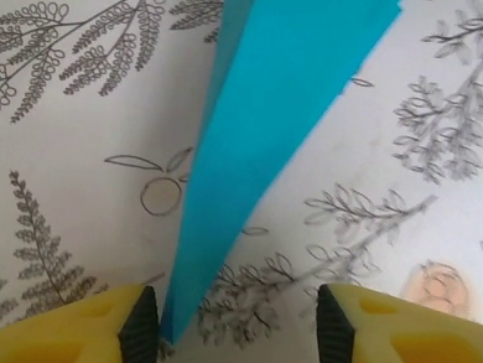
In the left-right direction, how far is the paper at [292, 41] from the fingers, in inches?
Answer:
right by 0.5 in
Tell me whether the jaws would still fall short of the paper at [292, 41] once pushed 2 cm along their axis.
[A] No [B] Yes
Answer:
B
